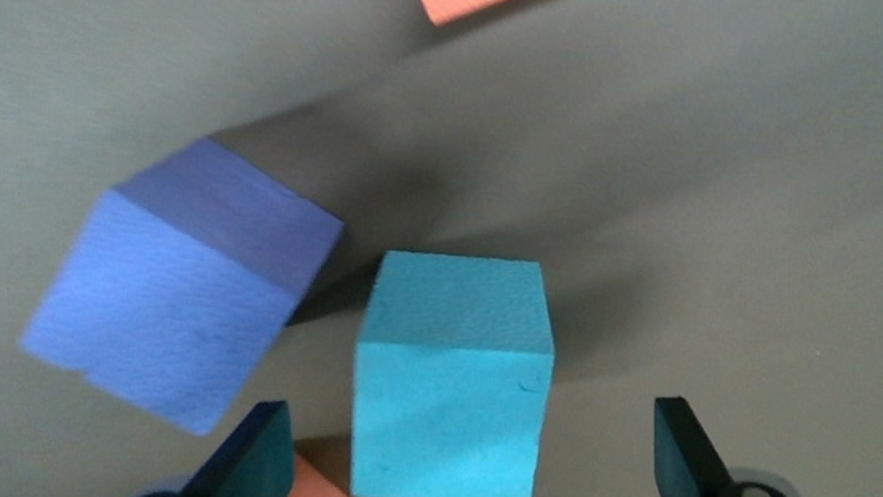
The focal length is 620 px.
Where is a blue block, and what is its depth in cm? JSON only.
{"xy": [455, 341], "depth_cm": 18.3}
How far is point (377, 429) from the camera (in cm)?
18.9
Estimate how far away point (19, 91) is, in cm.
20.9
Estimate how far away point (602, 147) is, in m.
0.221
